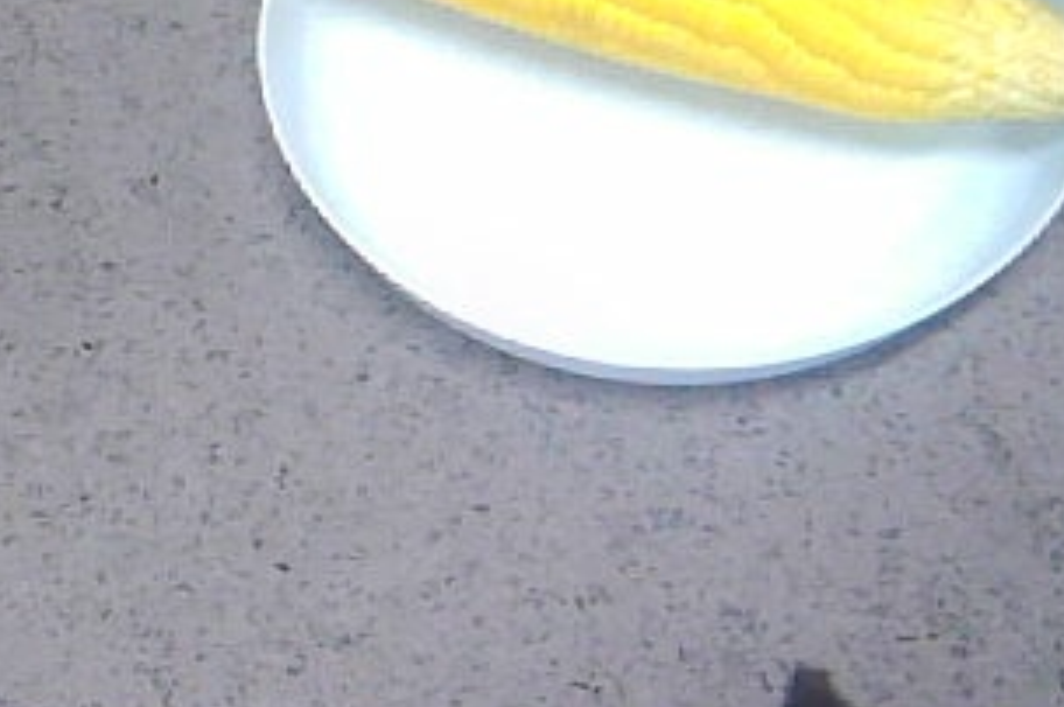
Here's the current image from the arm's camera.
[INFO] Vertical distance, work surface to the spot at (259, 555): 0 cm
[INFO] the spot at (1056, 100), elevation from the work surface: 3 cm
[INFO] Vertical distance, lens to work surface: 30 cm
